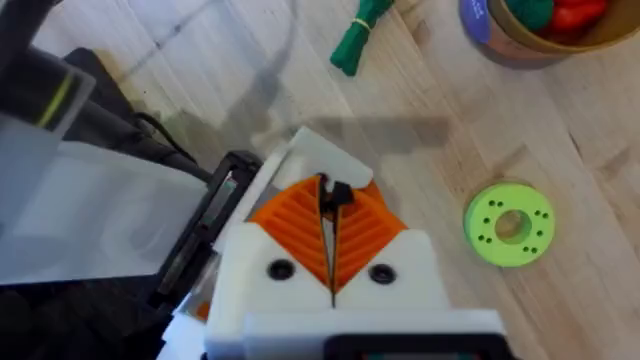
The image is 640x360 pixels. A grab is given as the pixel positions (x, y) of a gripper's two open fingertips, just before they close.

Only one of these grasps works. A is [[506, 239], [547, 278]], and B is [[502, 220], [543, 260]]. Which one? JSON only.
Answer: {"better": "B", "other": "finger_hits_object"}

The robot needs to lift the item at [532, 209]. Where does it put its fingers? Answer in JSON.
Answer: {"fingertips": [[505, 221], [532, 178]]}

